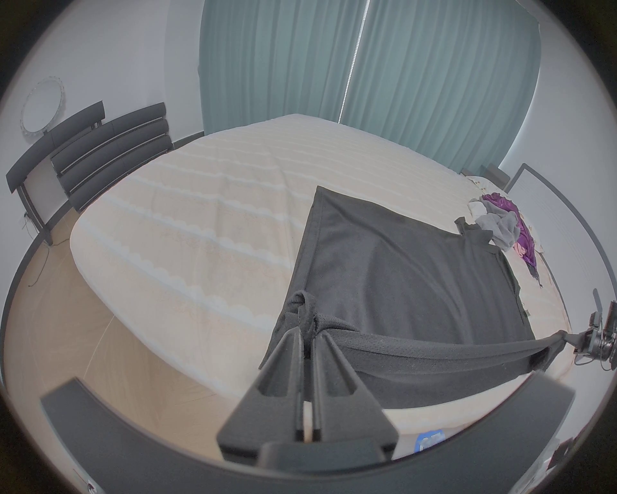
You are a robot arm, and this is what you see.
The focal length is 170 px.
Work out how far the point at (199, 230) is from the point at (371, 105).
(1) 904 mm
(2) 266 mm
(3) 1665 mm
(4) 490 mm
(3) 1665 mm
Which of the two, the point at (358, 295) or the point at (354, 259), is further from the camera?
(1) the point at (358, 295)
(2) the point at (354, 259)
(2) the point at (354, 259)
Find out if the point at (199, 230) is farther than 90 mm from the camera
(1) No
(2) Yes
(2) Yes
